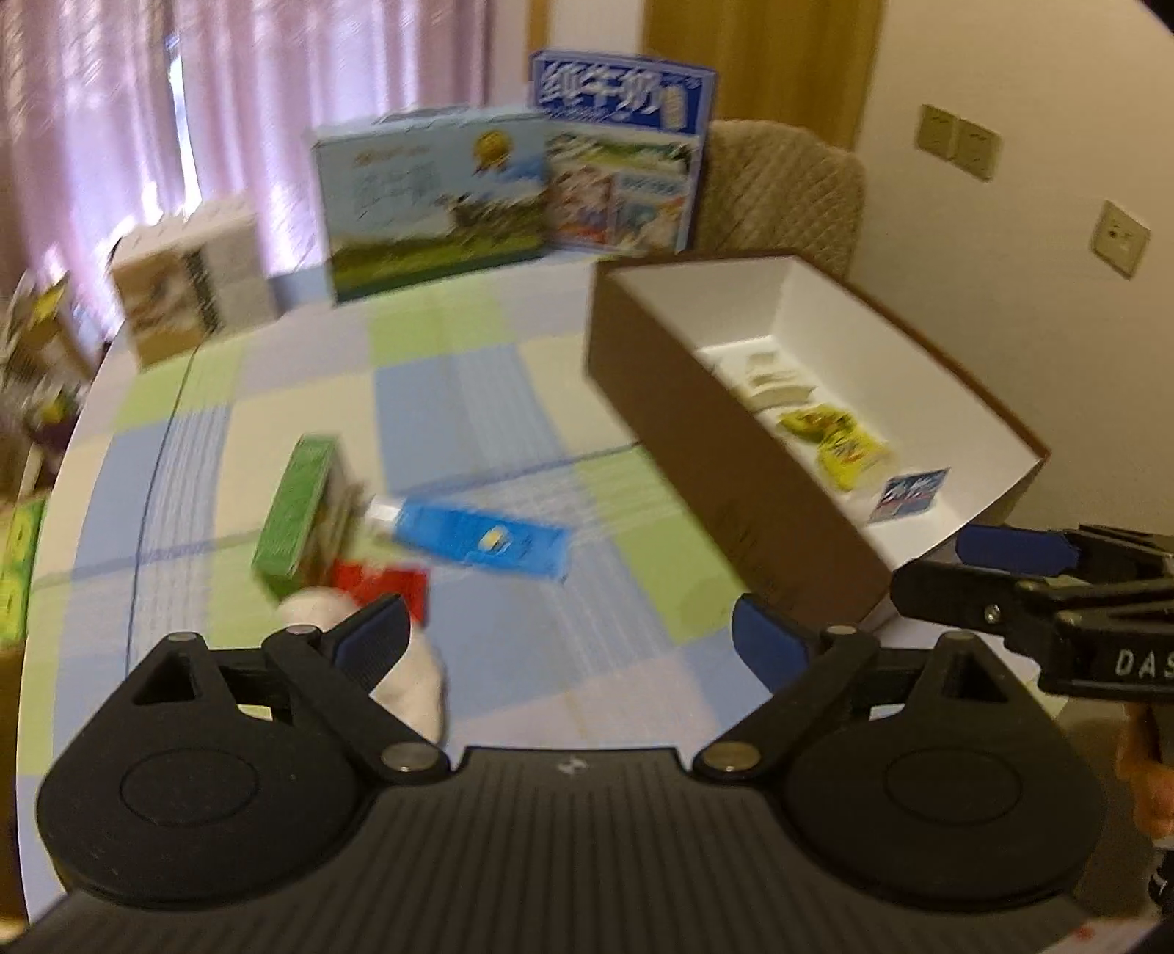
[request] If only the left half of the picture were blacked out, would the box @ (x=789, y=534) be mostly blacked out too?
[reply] No
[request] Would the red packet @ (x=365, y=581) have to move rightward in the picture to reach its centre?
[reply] Yes
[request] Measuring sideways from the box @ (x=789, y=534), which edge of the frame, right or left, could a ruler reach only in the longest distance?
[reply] Left
